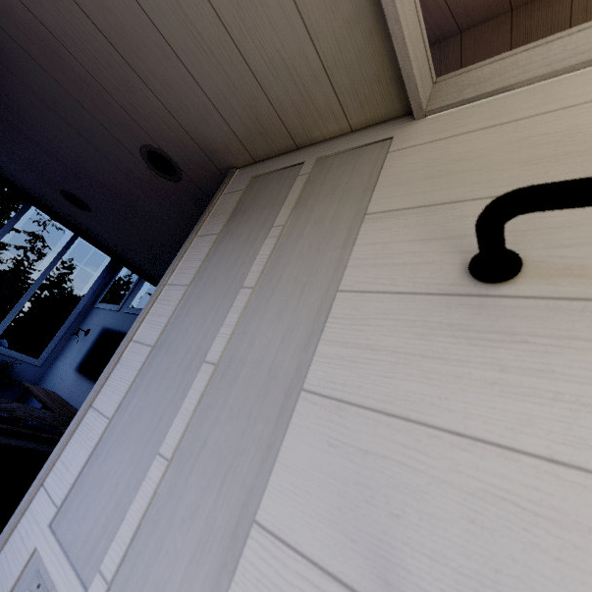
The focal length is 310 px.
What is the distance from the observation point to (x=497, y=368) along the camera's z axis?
0.44 m

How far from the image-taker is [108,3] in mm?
934

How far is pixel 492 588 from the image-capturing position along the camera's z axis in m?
0.33

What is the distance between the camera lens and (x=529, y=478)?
1.20ft

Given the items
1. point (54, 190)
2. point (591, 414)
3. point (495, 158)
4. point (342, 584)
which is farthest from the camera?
point (54, 190)

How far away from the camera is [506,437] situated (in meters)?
0.40

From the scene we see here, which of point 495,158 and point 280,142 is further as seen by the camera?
point 280,142

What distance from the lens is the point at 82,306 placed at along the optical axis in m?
6.19

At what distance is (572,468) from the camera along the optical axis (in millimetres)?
350

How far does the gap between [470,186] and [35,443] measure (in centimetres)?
306

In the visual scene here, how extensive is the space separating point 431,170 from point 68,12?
124cm

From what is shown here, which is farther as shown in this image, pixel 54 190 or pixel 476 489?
pixel 54 190

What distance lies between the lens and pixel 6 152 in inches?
79.4

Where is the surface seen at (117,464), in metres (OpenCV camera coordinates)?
(-0.43, 0.41, 0.76)

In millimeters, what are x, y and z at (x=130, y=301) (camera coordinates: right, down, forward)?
(-2892, 99, 5476)

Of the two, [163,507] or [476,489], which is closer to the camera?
[476,489]

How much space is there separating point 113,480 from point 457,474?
29.4 inches

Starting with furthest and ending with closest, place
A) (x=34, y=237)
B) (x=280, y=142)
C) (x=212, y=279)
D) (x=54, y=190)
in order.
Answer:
1. (x=34, y=237)
2. (x=54, y=190)
3. (x=280, y=142)
4. (x=212, y=279)

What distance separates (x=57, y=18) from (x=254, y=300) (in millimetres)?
1170

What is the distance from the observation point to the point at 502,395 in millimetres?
422

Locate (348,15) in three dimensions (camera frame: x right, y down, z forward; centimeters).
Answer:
(12, -67, 75)

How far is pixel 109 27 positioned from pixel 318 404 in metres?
1.30

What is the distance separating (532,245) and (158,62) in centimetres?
121
